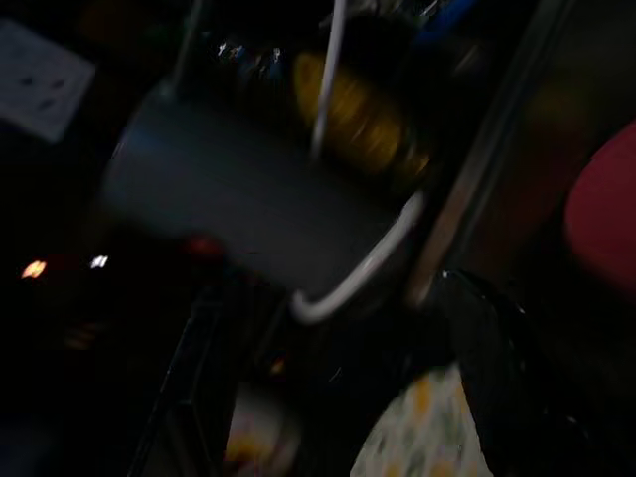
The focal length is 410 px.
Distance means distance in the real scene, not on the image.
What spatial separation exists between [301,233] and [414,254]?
0.335 ft

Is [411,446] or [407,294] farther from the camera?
[407,294]

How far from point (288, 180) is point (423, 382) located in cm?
16.6

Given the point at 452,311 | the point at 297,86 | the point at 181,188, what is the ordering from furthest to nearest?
the point at 297,86 → the point at 181,188 → the point at 452,311

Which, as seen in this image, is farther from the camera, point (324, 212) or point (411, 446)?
point (324, 212)

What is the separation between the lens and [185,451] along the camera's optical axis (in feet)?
0.22

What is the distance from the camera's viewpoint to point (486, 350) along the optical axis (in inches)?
3.19

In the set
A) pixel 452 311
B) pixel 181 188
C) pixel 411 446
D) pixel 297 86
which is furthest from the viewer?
pixel 297 86

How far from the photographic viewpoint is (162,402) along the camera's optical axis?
66 mm

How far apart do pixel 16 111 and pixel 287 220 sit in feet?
0.86

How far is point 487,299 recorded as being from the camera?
84 mm

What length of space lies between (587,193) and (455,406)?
0.754 feet

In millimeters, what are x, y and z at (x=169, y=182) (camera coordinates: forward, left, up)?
(275, 102, 36)

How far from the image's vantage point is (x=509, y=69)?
1.187ft

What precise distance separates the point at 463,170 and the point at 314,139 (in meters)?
0.13

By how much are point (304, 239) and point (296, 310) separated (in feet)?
0.20

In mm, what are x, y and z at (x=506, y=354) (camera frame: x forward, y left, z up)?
(74, -35, -22)

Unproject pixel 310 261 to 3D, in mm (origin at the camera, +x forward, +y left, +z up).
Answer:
(305, 7, -21)

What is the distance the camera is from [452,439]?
195mm

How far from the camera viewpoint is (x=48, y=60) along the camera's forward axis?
354mm

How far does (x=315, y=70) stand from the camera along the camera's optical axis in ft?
1.20

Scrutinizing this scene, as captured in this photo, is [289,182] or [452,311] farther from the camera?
[289,182]

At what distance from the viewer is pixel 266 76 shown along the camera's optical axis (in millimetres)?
359
